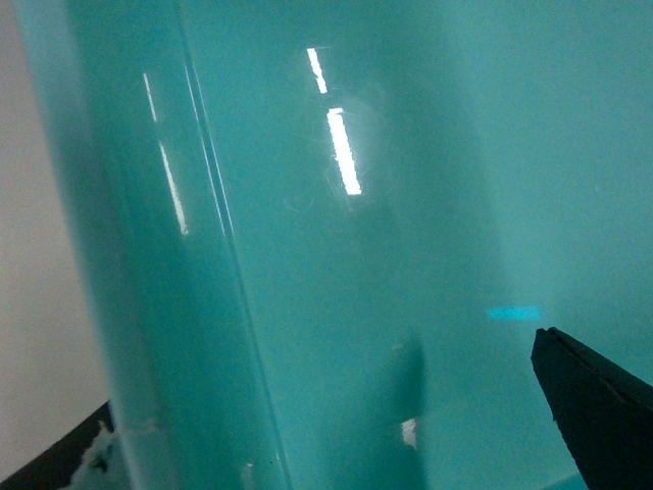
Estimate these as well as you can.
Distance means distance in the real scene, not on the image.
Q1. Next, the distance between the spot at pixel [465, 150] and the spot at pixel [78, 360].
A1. around 14.8 cm

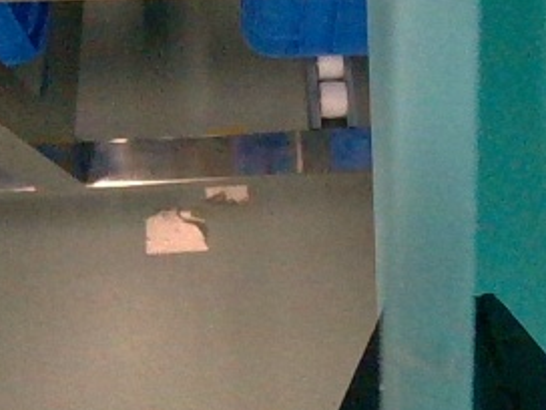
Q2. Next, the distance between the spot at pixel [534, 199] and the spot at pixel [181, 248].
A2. around 66.8 cm

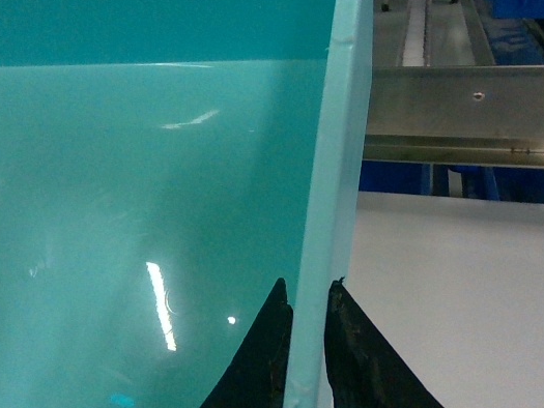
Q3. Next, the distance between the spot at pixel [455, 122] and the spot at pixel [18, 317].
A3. around 37.6 cm

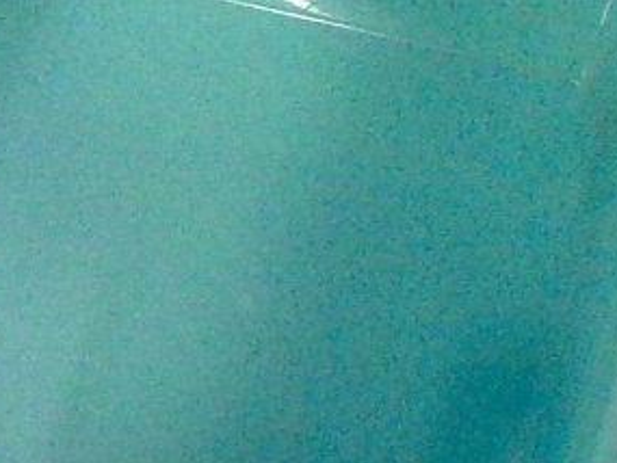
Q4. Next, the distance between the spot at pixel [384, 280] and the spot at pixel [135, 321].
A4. around 4.8 cm

